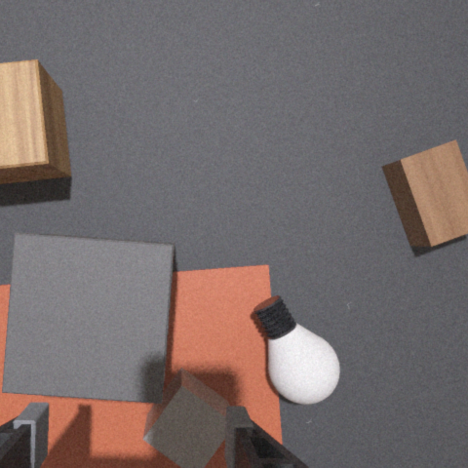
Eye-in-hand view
Please give the horizontal and the vertical move that line up the jaws with the block near (1, 123). [centimetres] Roughly is fine. Use a full sentence.
=> The planar move that aligns the end effector with the block near (1, 123) is 5 cm to the left and 10 cm up.
Do we move right or left to line up with the bulb near (296, 355)? Use a full sentence.
=> Measured against the claw, the bulb near (296, 355) lies right.
Does the ray from the fingers go within 5 cm of the cube near (187, 421)?
=> yes
how much to move the arm left or right and up or down so it lines up with the cube near (88, 317)
[centimetres] Roughly is fine. Use a full sentence.
=> The horizontal and vertical correction to target the cube near (88, 317) is 2 cm to the left and 3 cm up.
Please say if the block near (434, 195) is on the left or right of the tool. Use a full sentence.
=> Relative to the end effector, the block near (434, 195) falls on the right.
